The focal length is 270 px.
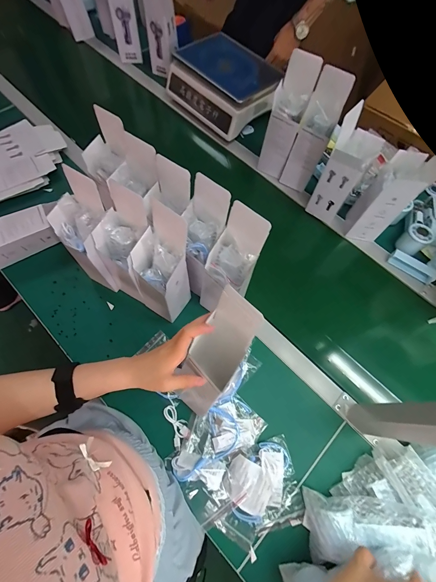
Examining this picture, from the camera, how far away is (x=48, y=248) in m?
0.61

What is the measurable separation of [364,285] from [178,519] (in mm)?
721

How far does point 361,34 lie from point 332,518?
6.941 feet

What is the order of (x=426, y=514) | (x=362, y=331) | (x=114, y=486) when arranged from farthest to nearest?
(x=362, y=331)
(x=426, y=514)
(x=114, y=486)

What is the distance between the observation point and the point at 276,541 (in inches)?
17.00

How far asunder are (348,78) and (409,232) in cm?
34.7

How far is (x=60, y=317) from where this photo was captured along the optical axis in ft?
1.82

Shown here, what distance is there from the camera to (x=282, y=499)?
1.482ft

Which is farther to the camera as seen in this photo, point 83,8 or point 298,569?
point 83,8

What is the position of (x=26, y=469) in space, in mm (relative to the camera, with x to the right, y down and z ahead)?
(-150, 140, 211)

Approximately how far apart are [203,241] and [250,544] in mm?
486

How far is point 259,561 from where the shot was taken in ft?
1.38

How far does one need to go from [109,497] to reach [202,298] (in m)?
0.36

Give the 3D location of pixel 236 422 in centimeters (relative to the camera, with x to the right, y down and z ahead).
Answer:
(3.3, 23.7, 48.8)

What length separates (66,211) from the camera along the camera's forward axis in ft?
1.43

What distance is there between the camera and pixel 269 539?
0.43 meters

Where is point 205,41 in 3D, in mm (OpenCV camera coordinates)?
(-35, -696, 753)

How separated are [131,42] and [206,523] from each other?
1244mm

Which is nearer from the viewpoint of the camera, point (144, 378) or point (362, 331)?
point (144, 378)

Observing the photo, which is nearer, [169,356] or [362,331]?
[169,356]

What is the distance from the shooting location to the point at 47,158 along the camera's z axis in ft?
2.27

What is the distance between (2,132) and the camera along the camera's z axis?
2.396 ft

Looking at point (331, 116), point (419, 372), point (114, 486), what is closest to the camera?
point (114, 486)
